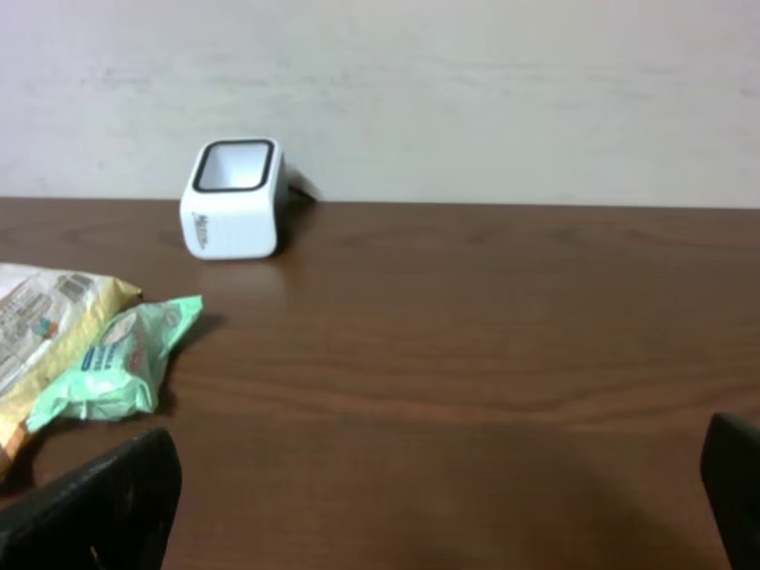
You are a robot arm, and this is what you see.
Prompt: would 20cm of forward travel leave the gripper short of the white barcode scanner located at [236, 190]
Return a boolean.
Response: True

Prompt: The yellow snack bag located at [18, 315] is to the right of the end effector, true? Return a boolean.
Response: False

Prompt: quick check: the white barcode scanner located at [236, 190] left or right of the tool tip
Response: For the white barcode scanner located at [236, 190], it's left.

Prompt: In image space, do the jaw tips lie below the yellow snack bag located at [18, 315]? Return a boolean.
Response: True.

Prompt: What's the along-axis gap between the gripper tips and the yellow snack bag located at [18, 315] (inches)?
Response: 8.6in or so.

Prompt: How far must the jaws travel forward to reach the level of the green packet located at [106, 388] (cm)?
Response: 17.7cm or so.

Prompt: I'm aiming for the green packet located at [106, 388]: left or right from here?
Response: Should be left.

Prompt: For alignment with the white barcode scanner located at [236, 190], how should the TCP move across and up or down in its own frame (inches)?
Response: In the tool frame, pointing the fingers straight at the white barcode scanner located at [236, 190] calls for a shift of 7.3in to the left and 2.0in down.

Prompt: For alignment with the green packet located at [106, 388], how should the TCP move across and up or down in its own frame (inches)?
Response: To line the gripper up with the green packet located at [106, 388] in its own frame, it should move 7.7in to the left and 4.4in down.

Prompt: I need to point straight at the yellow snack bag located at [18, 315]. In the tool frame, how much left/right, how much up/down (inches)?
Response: To center the yellow snack bag located at [18, 315] on the tool axis, the gripper moves 10.6in to the left and 3.4in down.

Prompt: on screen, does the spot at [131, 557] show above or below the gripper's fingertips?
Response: In the 2D image, the spot at [131, 557] is below the gripper's fingertips.

